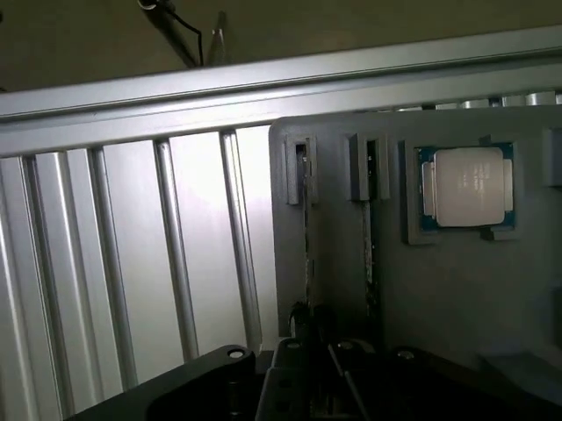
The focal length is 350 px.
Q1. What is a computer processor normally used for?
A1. It carries out the instructions that run a computer's programs.

Q2. What's the distance from my viewpoint to the grey holder seen at (440, 290)? Tell me briefly.
A2. About 19.5cm from the camera.

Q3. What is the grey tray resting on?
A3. A ribbed silver metal surface

Q4. Find the true width of the processor chip seen at (465, 184). Answer in a sentence.
A4. My estimate is 4.9cm.

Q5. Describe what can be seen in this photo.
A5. A grey tray with raised holders and slots sits on a ribbed silver metal surface, with a square chip towards the right. The dark parts of a gripper reach in from the bottom edge. Beyond the metal surface, at the top, is a dim brownish area.

